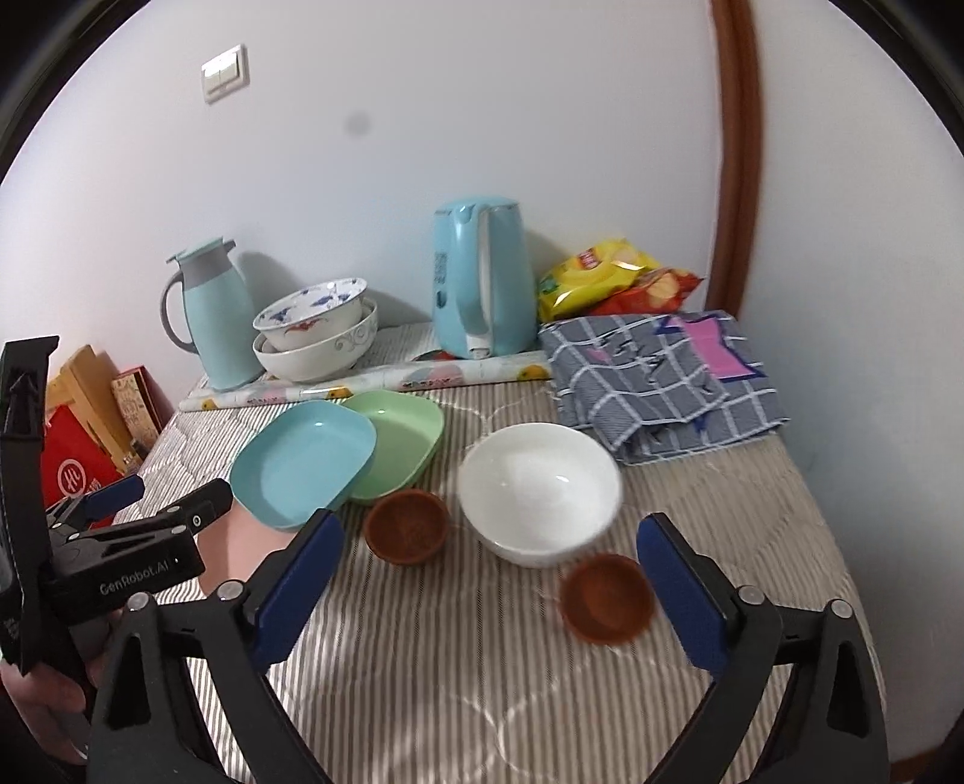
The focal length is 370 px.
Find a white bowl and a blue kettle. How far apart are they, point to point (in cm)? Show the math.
White bowl: at (540, 491), depth ≈ 28.6 cm
Blue kettle: at (483, 289), depth ≈ 37.8 cm
Gap across the image ≈ 19.6 cm
Depth gap = 37.8 − 28.6 = 9.2 cm
Distance = √(gap across the image² + depth gap²) = √(19.6² + 9.2²) = 21.7 cm
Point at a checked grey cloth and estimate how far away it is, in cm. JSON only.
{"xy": [637, 379], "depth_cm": 35.2}
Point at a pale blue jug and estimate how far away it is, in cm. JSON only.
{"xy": [219, 309], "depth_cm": 41.4}
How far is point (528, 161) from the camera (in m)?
0.43
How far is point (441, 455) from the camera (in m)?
0.35
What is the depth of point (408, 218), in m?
0.47
